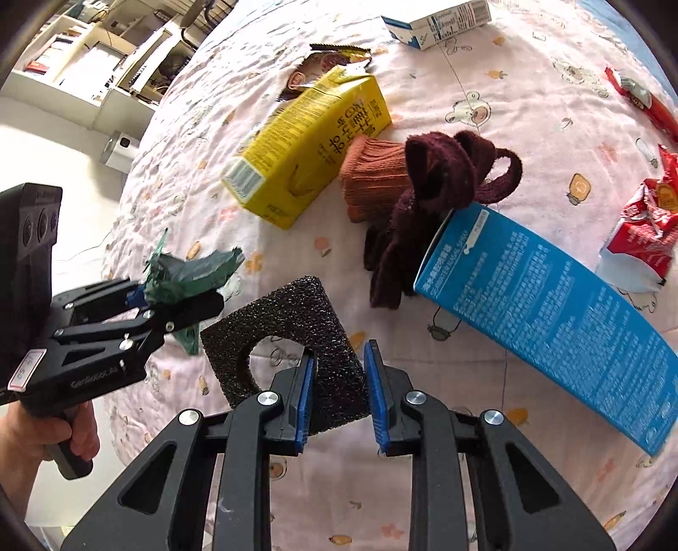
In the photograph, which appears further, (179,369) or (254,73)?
(254,73)

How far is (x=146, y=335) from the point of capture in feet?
0.325

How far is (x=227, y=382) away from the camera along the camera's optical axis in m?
0.114

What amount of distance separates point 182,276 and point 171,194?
0.242 metres

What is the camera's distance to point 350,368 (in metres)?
0.104

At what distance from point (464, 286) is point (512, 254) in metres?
0.024

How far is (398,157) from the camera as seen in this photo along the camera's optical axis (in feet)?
0.377

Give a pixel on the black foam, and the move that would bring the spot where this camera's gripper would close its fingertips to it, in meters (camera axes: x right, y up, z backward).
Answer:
[288, 335], offset (-0.022, 0.015, 0.021)

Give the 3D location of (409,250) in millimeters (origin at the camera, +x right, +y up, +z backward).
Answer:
(32, 16, -113)

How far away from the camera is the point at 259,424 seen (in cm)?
6.5

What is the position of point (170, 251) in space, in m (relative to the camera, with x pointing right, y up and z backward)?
(-0.193, 0.039, -0.255)

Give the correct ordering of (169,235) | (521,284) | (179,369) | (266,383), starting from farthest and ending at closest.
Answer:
(169,235) > (179,369) > (266,383) > (521,284)

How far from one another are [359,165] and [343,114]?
0.048 metres

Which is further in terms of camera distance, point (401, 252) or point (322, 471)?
point (322, 471)

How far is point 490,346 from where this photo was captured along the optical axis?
0.121 meters

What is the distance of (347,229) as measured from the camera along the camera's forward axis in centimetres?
16.4

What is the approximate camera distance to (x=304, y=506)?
14.7cm
